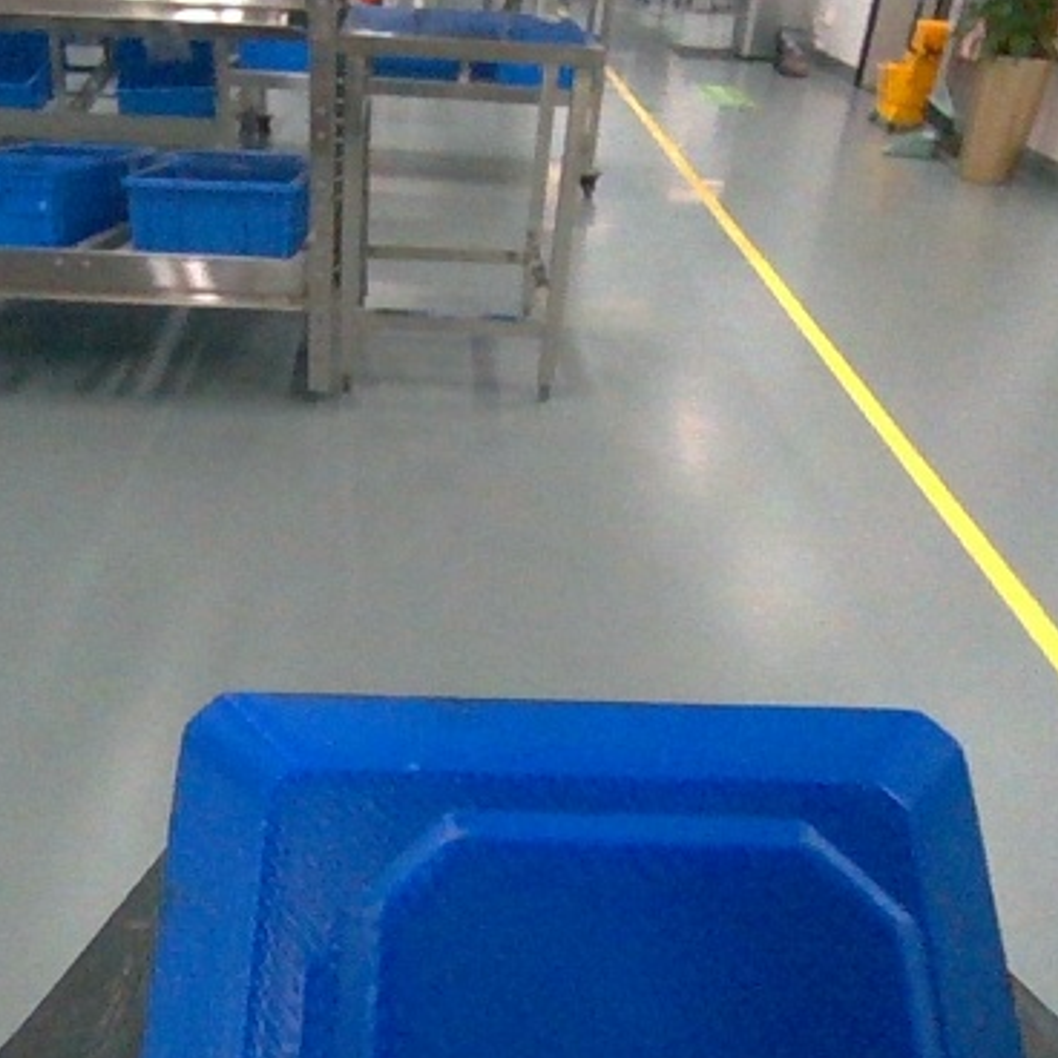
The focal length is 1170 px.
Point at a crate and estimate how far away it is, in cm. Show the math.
Location: (196, 205)
Endpoints: (130, 205), (306, 205)
Size in pixels = 306 - 130 = 176 px
True size ≈ 36.1 cm
Depth = focal length × true size / size in pixels = 1170 × 36.1 / 176 = 240.0 cm
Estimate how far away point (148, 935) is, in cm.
7.2
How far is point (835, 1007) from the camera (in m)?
0.062
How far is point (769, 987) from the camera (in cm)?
6.3
